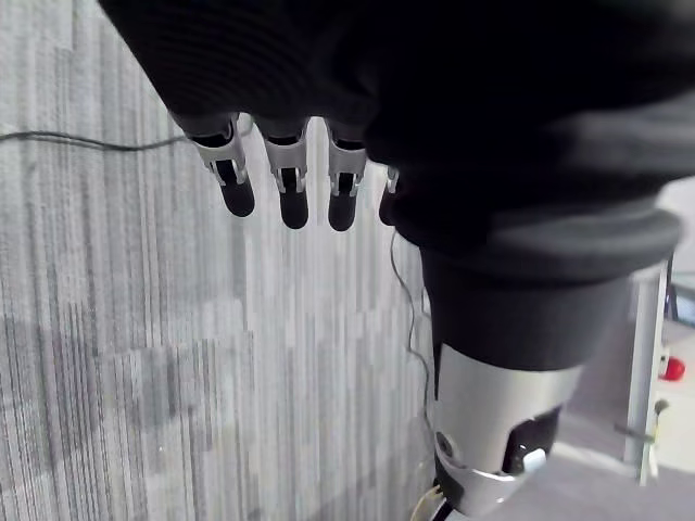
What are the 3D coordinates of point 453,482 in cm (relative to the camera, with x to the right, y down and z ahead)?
(3.1, 6.7, 10.4)

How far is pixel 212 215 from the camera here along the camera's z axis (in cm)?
68.5

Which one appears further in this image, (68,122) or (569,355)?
(68,122)

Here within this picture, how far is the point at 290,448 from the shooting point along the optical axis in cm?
87.4

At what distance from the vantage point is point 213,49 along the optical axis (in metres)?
0.061

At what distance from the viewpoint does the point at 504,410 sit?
0.082 meters

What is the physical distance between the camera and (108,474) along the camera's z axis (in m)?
0.566

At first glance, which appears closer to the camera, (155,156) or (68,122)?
(68,122)

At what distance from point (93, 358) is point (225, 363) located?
0.789 feet

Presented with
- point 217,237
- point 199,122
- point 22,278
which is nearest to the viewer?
point 199,122

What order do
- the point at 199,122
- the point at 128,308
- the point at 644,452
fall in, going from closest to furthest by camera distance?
the point at 199,122 → the point at 128,308 → the point at 644,452

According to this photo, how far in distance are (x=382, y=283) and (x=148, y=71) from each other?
3.525 ft

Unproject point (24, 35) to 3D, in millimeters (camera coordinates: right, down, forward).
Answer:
(-476, -340, 448)

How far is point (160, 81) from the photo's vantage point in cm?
7.4

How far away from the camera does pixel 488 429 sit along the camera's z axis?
0.086 meters

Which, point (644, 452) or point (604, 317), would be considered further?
point (644, 452)

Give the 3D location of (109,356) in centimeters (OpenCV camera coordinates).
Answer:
(-42.5, 14.6, 56.2)

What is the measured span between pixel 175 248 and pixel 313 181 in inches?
15.63

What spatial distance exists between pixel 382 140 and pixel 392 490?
146.0 centimetres

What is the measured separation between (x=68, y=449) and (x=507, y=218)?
0.741 m

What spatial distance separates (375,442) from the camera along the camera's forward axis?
3.749 feet

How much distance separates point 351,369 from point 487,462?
984 millimetres

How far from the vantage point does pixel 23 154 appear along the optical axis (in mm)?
462
